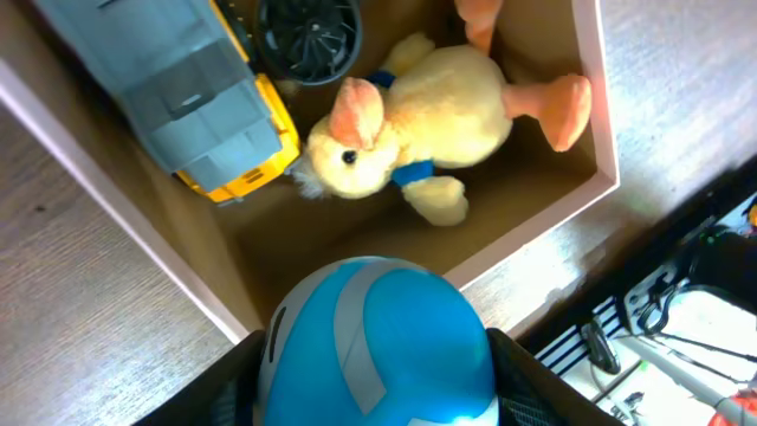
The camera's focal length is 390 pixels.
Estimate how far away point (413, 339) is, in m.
0.074
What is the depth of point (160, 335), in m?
0.242
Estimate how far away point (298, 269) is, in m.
0.253
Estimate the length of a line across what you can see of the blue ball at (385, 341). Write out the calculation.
Actual span ≈ 4.6 cm
Edges: (267, 341), (486, 341)
Apparent span = 486 − 267 = 219 px
